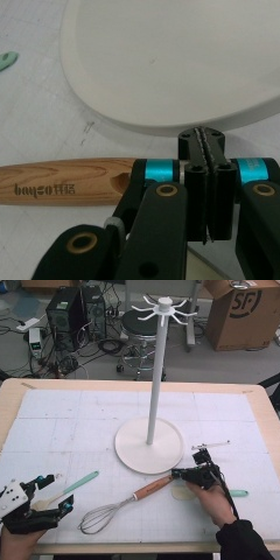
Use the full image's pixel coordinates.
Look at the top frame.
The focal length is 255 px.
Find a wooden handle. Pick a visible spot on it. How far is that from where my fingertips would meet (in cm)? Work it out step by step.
Where the fingertips would meet: at (193, 154), depth ≈ 11.2 cm
Wooden handle: at (54, 180), depth ≈ 12.4 cm
Forward = object depth - fingertip depth = 12.4 - 11.2 = 1.2 cm
Right of the fingertips ≈ -6.7 cm
Down from the fingertips ≈ 1.3 cm
Total distance = √(forward² + right² + down²) = √(1.2² + (-6.7)² + 1.3²) = 6.9 cm
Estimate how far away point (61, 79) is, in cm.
18.1
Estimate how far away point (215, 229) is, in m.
0.072
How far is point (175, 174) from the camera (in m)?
0.076
